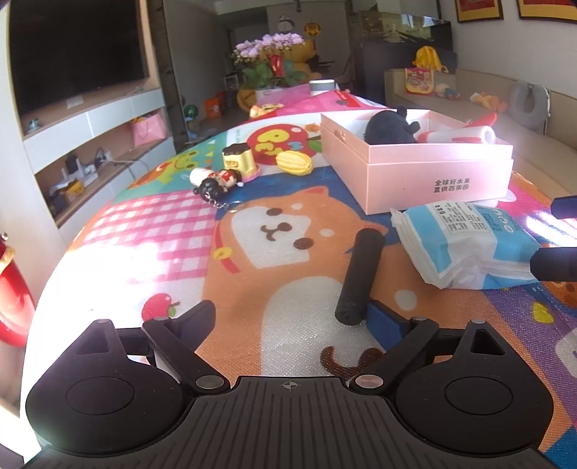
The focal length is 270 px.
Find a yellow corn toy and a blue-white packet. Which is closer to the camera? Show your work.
Yellow corn toy: pixel (297, 163), depth ≈ 33.0 cm
Blue-white packet: pixel (459, 245), depth ≈ 14.0 cm
Comparison: 14.0 < 33.0
Closer to the camera: blue-white packet
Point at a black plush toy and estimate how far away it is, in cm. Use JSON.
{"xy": [387, 127], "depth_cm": 32.2}
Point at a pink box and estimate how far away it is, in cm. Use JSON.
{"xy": [385, 178], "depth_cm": 22.9}
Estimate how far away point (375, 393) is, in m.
0.057
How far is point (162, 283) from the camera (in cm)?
20.4
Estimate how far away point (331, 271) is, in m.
0.197
